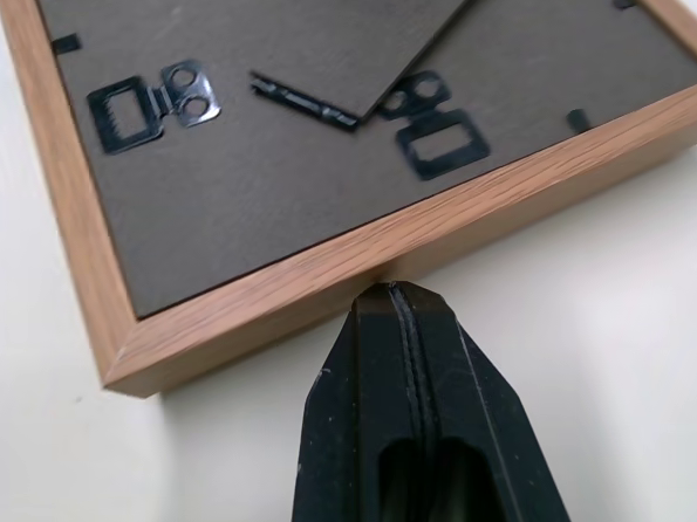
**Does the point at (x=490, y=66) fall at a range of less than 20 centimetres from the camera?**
yes

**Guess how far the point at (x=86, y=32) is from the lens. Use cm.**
I'd say 11.6 centimetres.

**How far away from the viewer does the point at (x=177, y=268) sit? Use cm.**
Its depth is about 8.9 centimetres.

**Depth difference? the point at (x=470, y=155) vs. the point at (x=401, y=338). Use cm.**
3.2 centimetres more distance.

